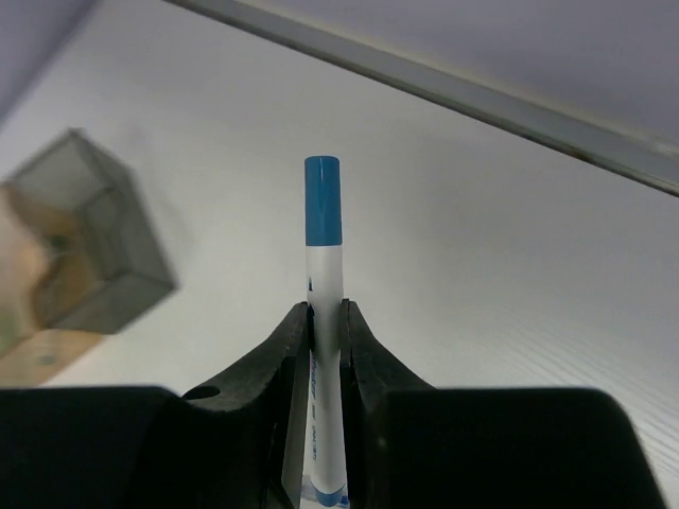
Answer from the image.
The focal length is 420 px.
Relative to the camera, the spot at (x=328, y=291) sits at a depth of 5.4 in.
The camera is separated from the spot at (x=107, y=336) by 14.2 in.
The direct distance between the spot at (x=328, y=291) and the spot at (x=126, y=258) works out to 9.2 in.
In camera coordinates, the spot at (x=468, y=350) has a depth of 10.6 in.
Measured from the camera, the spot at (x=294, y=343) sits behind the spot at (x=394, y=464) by 2.8 in.
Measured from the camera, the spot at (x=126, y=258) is 12.3 in away.
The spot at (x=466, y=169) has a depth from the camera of 12.2 in.
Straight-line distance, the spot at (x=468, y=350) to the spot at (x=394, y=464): 10.0 in.
